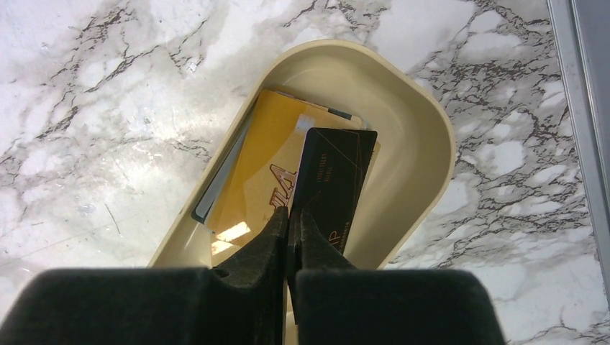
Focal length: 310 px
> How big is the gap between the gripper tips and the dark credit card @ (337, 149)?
approximately 1.5 in
